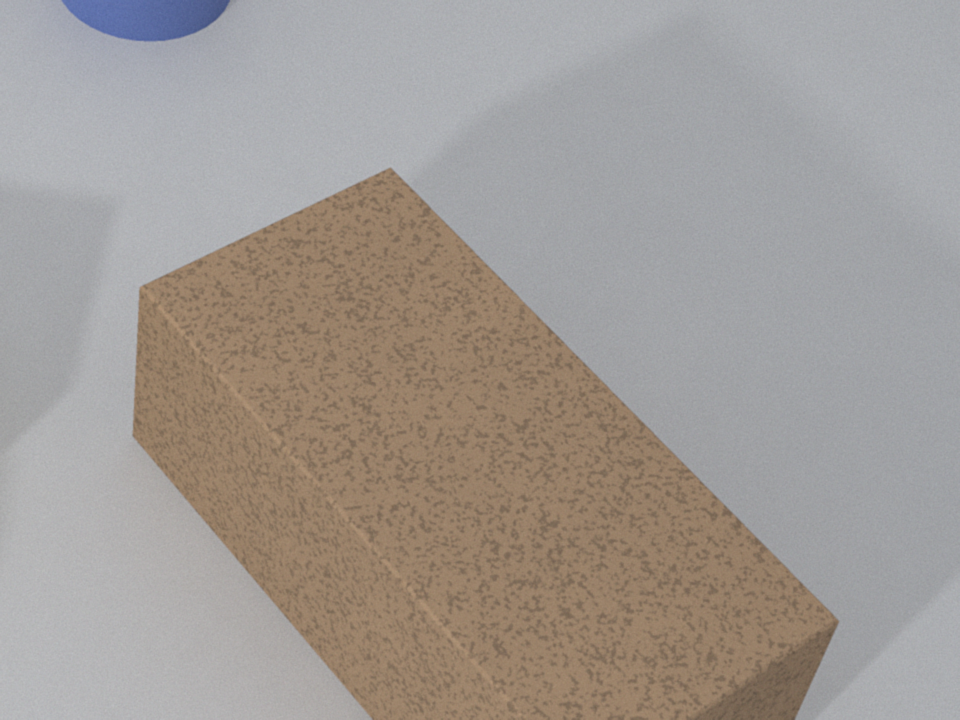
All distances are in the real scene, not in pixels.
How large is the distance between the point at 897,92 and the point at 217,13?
236mm

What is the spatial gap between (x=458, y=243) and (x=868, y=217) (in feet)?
0.604

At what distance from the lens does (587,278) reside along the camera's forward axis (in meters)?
0.758

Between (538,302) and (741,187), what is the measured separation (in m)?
0.091

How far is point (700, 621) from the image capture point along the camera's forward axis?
598 millimetres

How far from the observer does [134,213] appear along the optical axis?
74.9 centimetres

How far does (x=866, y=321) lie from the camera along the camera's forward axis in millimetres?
763

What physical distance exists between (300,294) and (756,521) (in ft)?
0.511

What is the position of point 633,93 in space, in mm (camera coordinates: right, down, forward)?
(52, -91, 816)

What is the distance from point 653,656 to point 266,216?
232 mm

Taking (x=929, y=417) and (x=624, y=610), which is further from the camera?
(x=929, y=417)

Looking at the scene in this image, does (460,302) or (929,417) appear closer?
(460,302)

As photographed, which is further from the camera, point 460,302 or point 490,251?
point 490,251

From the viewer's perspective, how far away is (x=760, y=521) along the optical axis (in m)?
0.706

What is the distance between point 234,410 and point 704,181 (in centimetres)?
22.7

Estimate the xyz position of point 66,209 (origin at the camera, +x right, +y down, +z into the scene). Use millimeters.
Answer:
(-128, -47, 746)

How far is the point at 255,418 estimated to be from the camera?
620 millimetres

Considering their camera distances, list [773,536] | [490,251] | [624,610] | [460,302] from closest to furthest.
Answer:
[624,610] < [460,302] < [773,536] < [490,251]

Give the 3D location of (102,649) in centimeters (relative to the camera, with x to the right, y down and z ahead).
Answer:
(-10.2, 7.8, 64.7)

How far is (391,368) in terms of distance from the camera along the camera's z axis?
636 millimetres

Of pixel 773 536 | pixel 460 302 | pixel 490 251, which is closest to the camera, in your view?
pixel 460 302

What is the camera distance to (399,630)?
606mm

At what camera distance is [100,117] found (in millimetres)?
774
